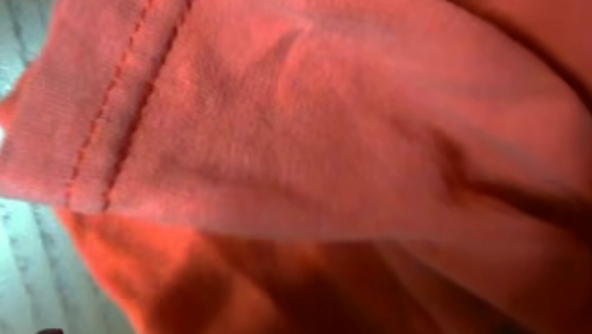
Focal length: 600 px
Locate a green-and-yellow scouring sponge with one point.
Not in the image.
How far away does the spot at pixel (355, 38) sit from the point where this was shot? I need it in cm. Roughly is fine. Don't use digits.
Thirteen centimetres.
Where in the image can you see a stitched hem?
(151, 30)
